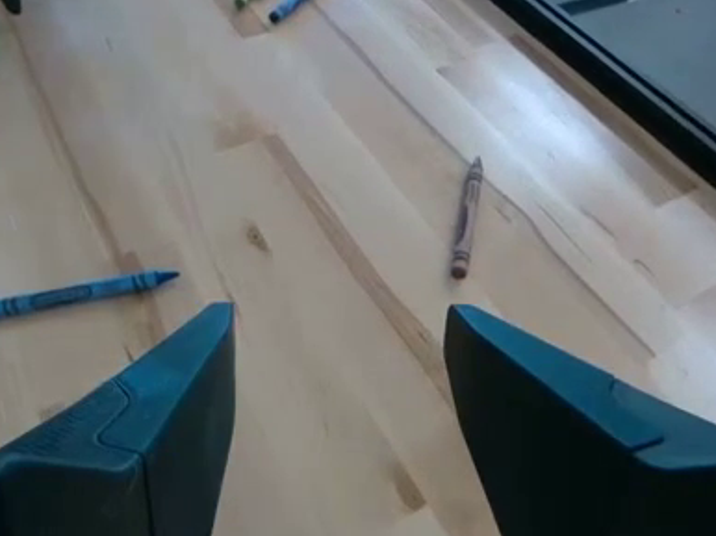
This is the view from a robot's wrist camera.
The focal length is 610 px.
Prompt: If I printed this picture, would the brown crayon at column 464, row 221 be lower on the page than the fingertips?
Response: No.

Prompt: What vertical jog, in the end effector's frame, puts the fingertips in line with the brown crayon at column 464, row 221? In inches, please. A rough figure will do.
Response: Move the gripper 2 inches down.

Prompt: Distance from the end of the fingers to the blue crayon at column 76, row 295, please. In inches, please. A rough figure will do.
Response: Close to 9 inches.

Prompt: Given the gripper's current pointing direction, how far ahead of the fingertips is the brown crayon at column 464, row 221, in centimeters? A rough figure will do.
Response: That'd be 23 centimeters.

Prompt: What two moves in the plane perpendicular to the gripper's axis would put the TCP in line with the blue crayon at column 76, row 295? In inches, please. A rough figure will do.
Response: Go 5 inches left and 3 inches down.

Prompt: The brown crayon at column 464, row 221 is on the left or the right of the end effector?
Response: right

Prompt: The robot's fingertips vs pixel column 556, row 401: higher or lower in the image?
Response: The robot's fingertips are higher in the image.

